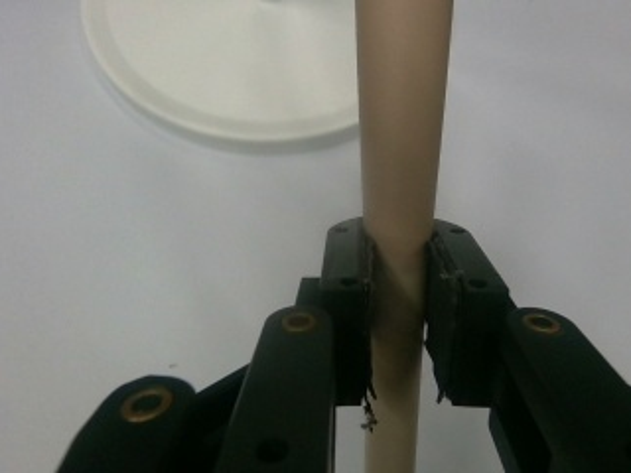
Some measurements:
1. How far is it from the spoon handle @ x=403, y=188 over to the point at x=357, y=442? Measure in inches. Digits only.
5.3
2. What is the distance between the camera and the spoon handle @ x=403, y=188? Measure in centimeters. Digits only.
8.1
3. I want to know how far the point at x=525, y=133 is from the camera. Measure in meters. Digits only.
0.233
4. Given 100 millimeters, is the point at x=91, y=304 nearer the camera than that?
no
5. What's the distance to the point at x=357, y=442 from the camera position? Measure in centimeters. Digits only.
17.7
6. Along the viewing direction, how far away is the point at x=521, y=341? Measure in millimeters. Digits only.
65
